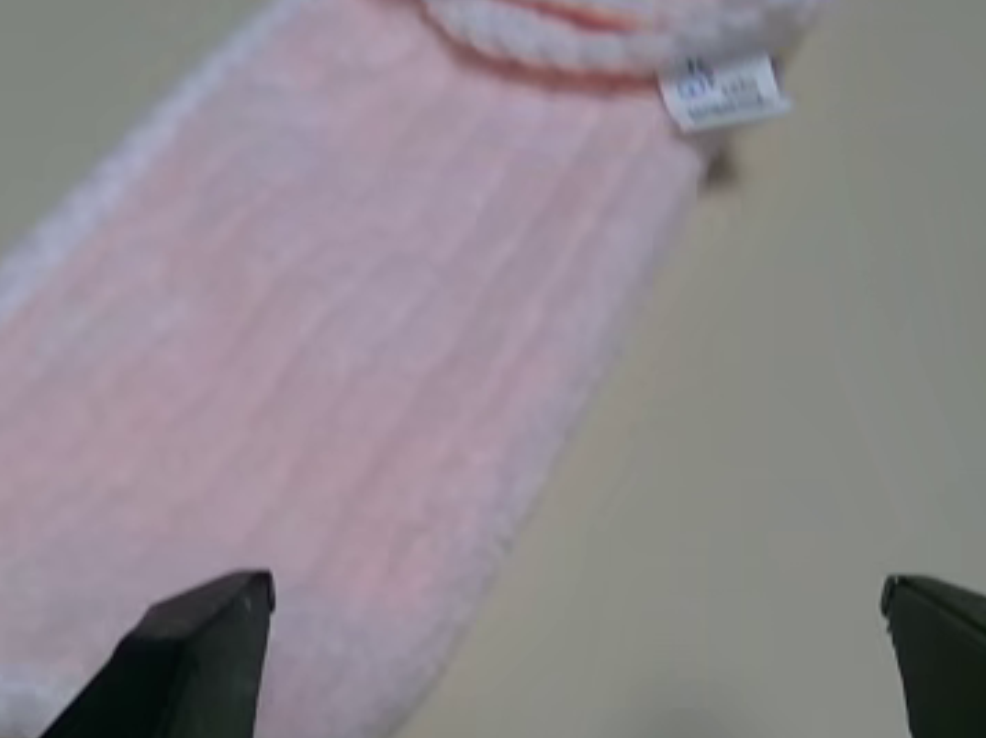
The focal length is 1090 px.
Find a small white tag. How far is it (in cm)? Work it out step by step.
Location: (725, 95)
Endpoints: (665, 104), (782, 80)
Apparent span = sqrt((782 - 665)^2 + (104 - 80)^2) = 119 px
Actual span: about 2.9 cm
Depth = focal length * actual span / apparent span = 1090 * 2.9 / 119 = 26.6 cm
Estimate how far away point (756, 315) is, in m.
0.235
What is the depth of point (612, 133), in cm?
25.5
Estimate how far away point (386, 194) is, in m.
0.238
